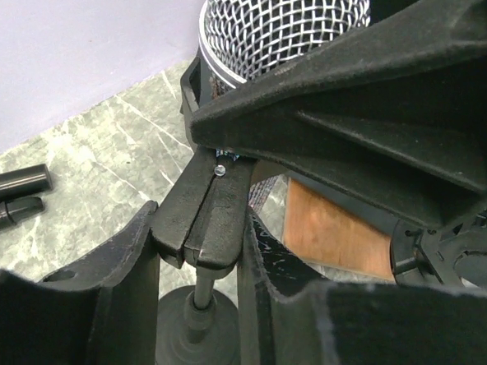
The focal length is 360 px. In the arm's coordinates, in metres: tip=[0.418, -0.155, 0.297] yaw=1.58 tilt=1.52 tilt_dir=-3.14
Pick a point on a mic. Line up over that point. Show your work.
Mic: at (274, 11)
Spot straight below the gripper: (204, 211)
Error right in the image ≈ 0.015 m
Error up in the image ≈ 0.011 m
Image right, in the arm's axes = (cos(yaw), sin(yaw)) = (cos(1.58), sin(1.58)) = (-0.009, 1.000)
Image up, in the arm's axes = (-sin(yaw), cos(yaw)) = (-1.000, -0.009)
Move = error right × image right + error up × image up = 0.015 × (-0.009, 1.000) + 0.011 × (-1.000, -0.009) = (-0.011, 0.015) m
New position = tip + move = (0.418, -0.155) + (-0.011, 0.015) = (0.407, -0.140) m
Distance to move = √((-0.011)² + 0.015²) = 0.019 m
Lined up before moving (within 0.02 m)? 0.019 < 0.02, so yes
